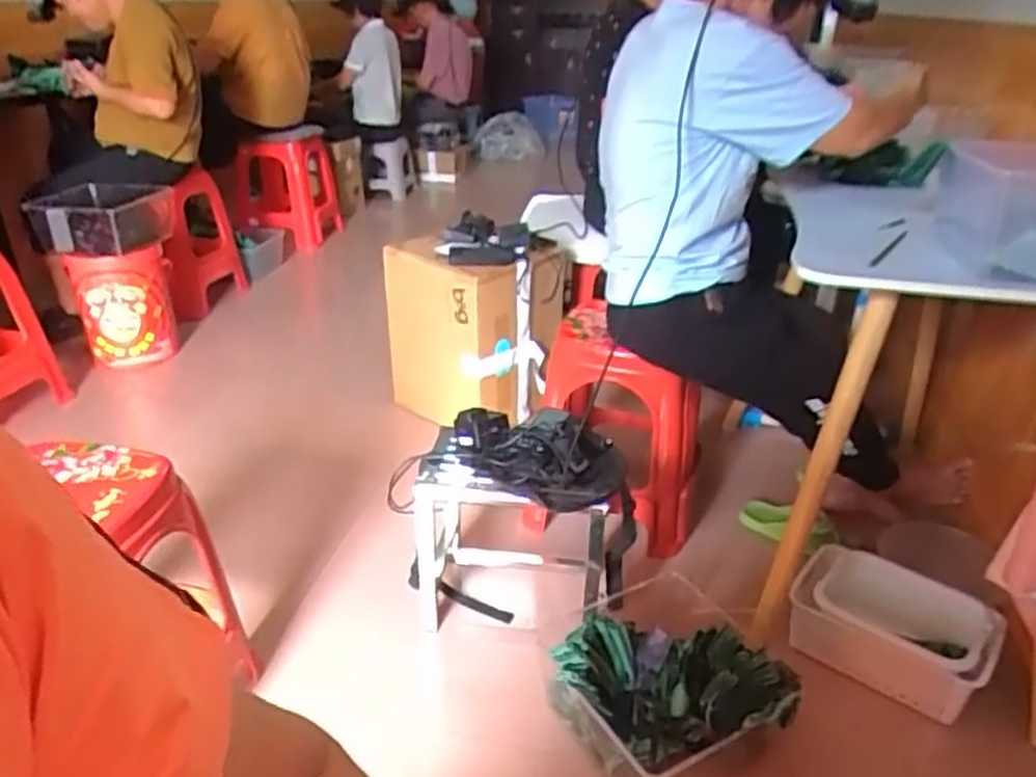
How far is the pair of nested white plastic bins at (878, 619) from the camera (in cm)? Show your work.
Edges: (794, 580), (990, 678)
True span ≈ 38.4 cm
Span in the image = sqrt((990 - 794)^2 + (678 - 580)^2) = 219 px
Focal length ≈ 770 px
Distance = focal length * true span / span in the image = 770 * 38.4 / 219 = 135.0 cm
